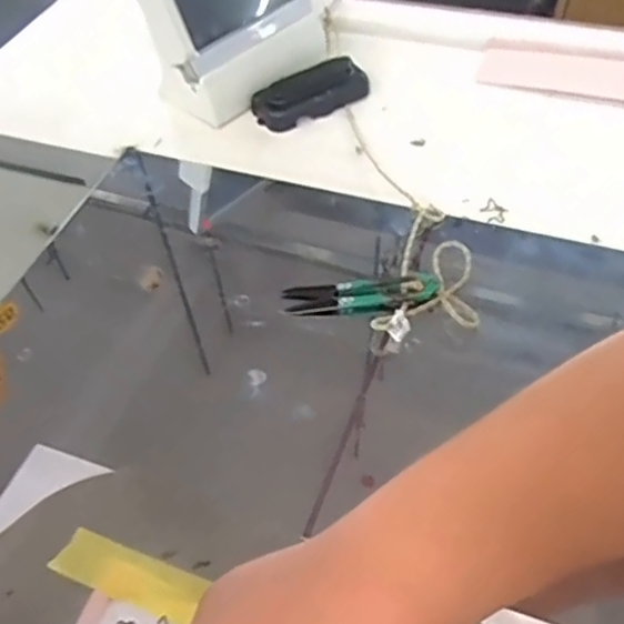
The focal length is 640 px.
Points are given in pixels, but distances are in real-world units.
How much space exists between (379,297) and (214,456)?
15.0 centimetres

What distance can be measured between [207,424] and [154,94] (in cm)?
37.9

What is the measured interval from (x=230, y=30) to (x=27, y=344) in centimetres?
32.4

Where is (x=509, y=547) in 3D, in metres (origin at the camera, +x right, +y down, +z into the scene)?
(0.075, 0.090, 0.244)

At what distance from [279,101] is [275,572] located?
442mm

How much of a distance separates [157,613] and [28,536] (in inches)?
3.28

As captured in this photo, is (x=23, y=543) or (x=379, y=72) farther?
(x=379, y=72)

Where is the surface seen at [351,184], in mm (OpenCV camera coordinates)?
(31, -100, 505)

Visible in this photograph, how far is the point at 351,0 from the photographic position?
67.3 cm

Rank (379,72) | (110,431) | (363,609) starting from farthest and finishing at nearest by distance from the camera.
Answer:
(379,72) → (110,431) → (363,609)

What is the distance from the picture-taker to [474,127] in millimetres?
556

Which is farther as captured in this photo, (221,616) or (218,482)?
(218,482)

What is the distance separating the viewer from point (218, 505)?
351 mm

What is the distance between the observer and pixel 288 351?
1.350ft

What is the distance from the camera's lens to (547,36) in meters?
0.634

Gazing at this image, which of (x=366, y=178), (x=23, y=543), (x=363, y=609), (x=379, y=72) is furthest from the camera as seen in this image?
(x=379, y=72)

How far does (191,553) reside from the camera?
1.107ft

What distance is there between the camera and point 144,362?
1.377ft

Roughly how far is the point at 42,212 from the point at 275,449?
292 millimetres

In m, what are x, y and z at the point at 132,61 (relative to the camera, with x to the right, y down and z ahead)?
(-0.189, -0.263, 0.672)

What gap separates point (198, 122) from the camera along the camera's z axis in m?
0.595

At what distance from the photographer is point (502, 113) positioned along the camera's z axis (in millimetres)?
561

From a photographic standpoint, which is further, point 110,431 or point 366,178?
point 366,178
